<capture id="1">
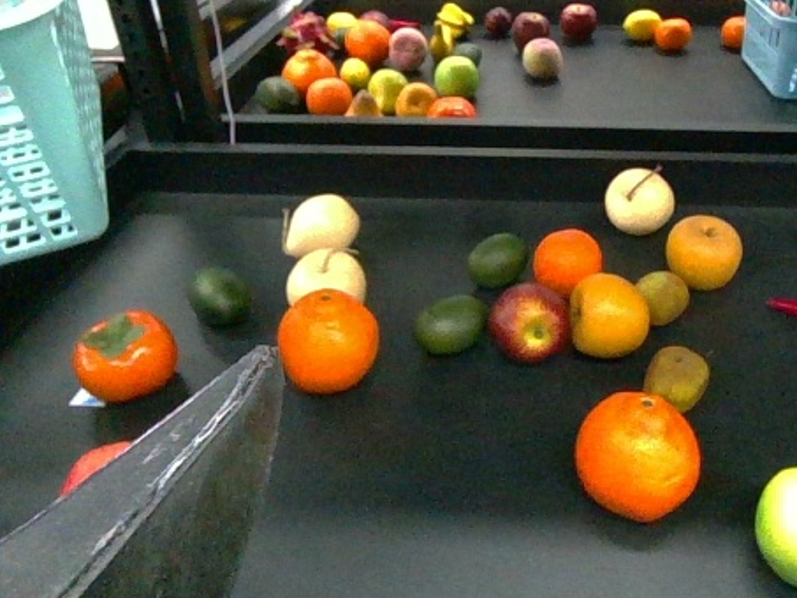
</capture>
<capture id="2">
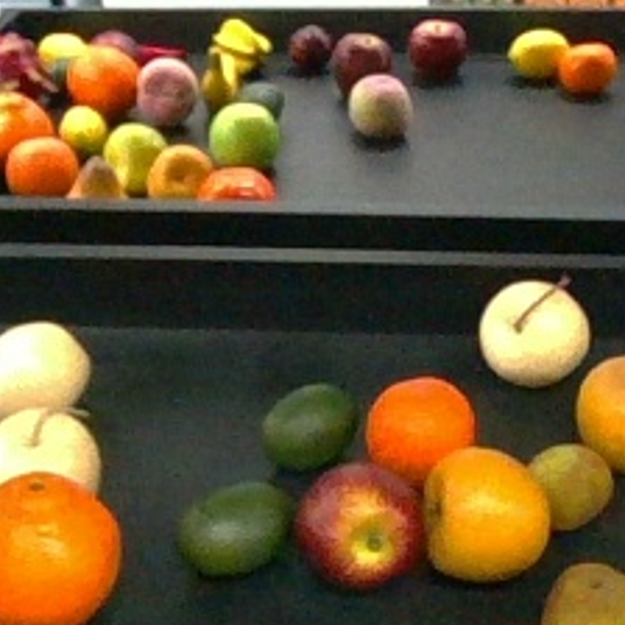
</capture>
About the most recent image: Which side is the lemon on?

right

